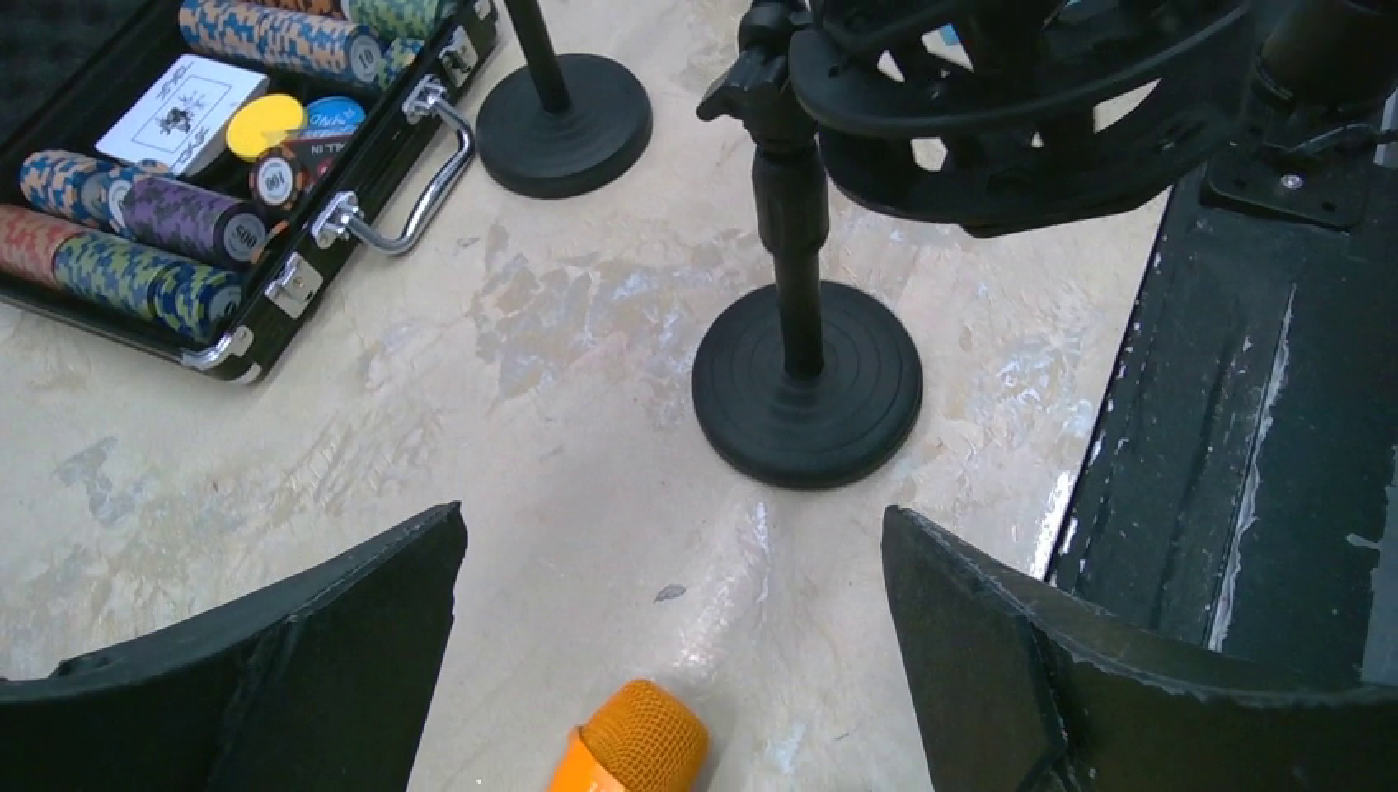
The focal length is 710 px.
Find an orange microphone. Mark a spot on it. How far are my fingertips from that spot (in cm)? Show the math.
Where the fingertips would meet: pixel (671, 518), depth ≈ 14.8 cm
Orange microphone: pixel (638, 749), depth ≈ 24.7 cm
Ahead = object depth - fingertip depth = 24.7 - 14.8 = 9.9 cm
Right of the fingertips ≈ -1.7 cm
Down from the fingertips ≈ 9.7 cm
Distance = √(ahead² + right² + down²) = √(9.9² + (-1.7)² + 9.7²) = 14.0 cm
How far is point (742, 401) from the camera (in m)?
0.336
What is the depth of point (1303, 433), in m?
0.308
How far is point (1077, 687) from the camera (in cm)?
7.2
